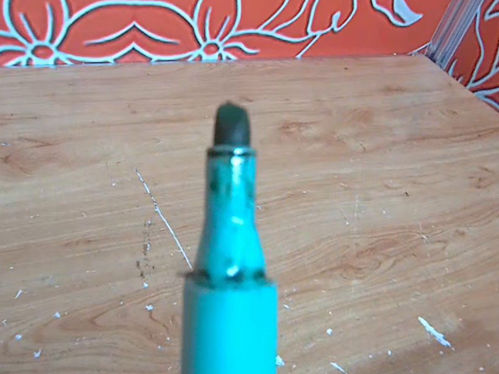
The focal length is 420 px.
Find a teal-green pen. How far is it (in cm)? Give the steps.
Pixel: (229, 313)
Opposite edges: (184, 339), (276, 342)
Apparent size = √((276 - 184)² + (342 - 339)²) = 92 px
Actual size ≈ 1.4 cm
Depth = focal length × actual size / apparent size = 420 × 1.4 / 92 = 6.4 cm
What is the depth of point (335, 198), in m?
0.435
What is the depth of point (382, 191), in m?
0.455
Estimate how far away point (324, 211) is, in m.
0.418
